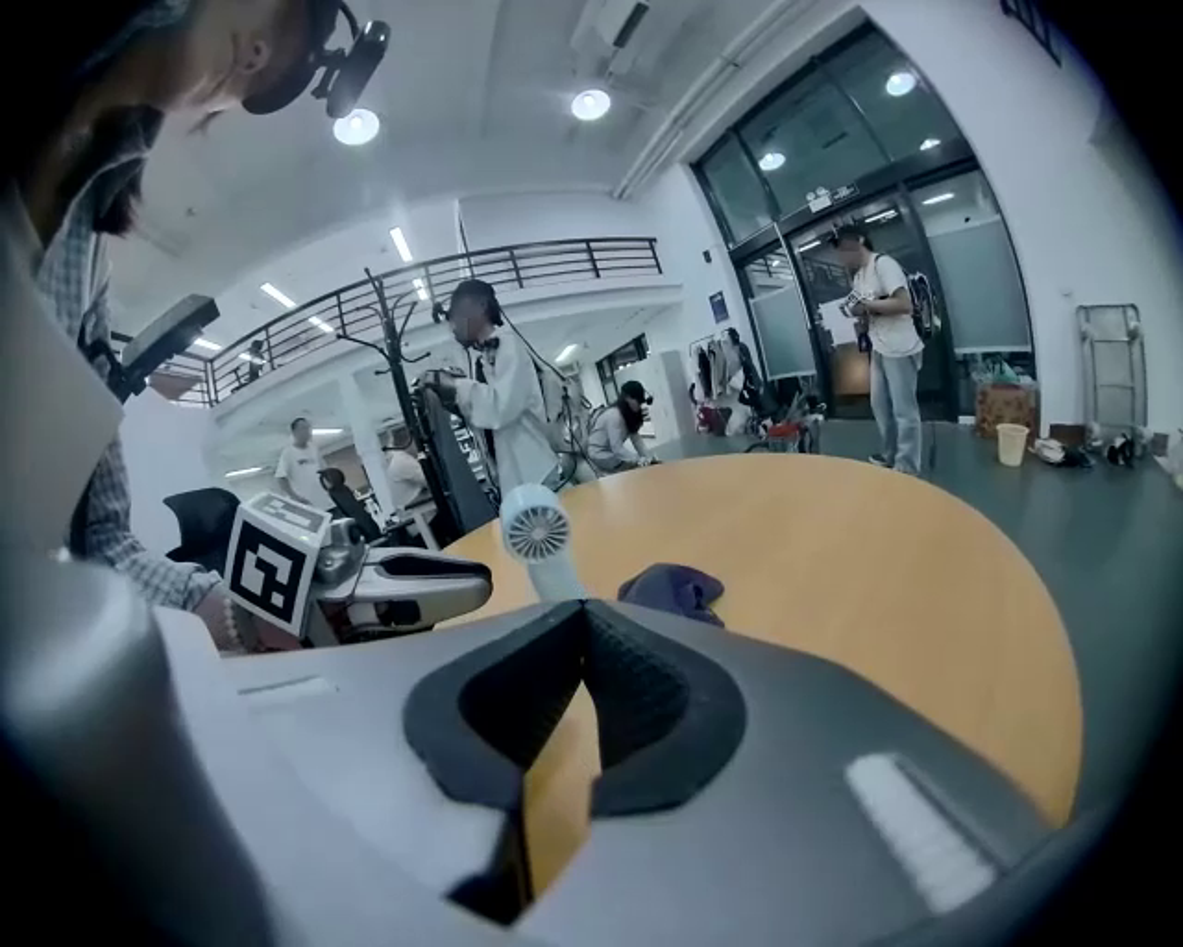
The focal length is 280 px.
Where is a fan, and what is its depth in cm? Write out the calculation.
Location: (538, 535)
Opposite edges: (508, 551), (569, 537)
Size in the image = sqrt((569 - 508)^2 + (551 - 537)^2) = 63 px
Real size ≈ 5.3 cm
Depth = focal length * real size / size in the image = 280 * 5.3 / 63 = 23.6 cm
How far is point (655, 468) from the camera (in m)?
0.800
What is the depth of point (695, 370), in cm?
393.2
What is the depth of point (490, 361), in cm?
100.7
